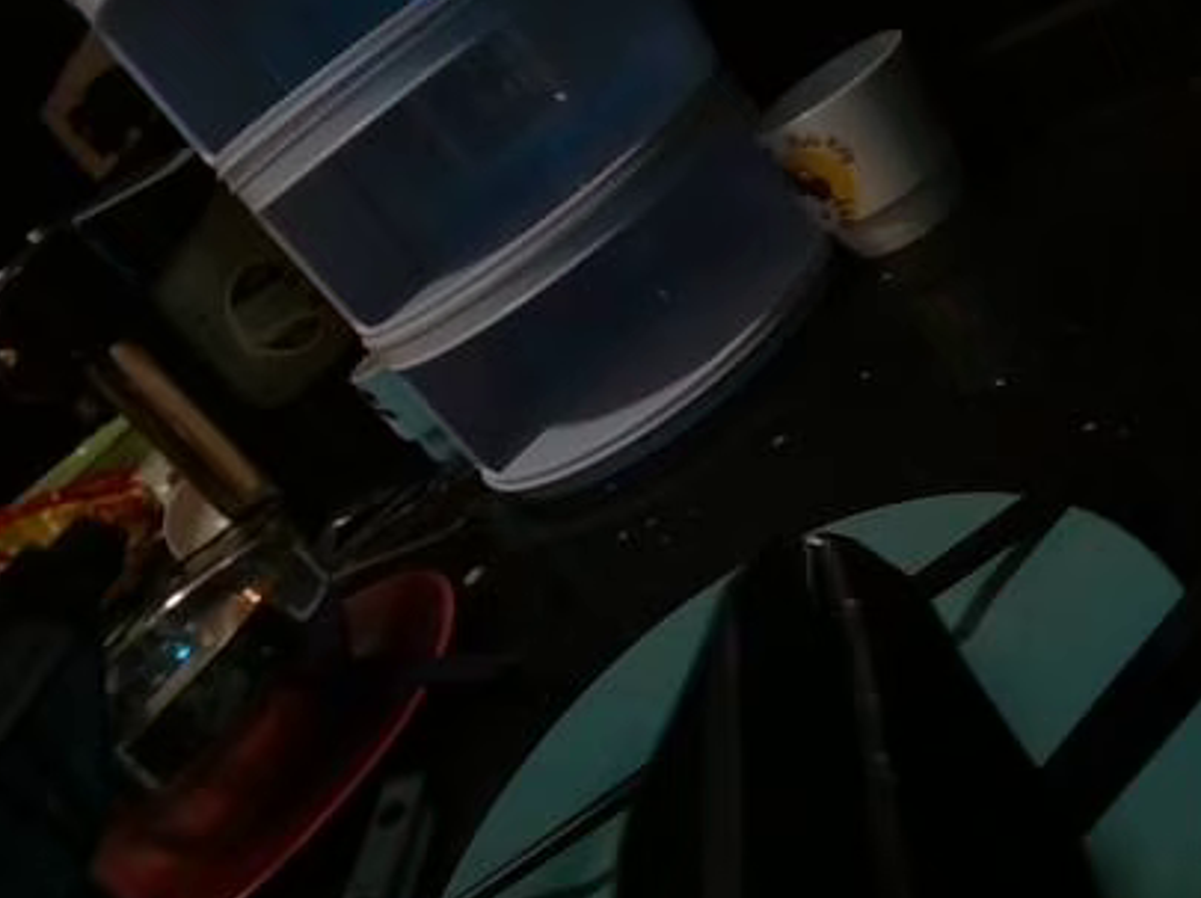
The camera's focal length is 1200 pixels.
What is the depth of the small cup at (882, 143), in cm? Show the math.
Physical span ≈ 6.8 cm
Edges: (805, 195), (929, 112)
Span in the image = sqrt((929 - 805)^2 + (195 - 112)^2) = 149 px
Distance = focal length * physical span / span in the image = 1200 * 6.8 / 149 = 54.8 cm
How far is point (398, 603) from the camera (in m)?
0.56
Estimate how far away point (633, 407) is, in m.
0.58
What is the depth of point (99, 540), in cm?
18.2
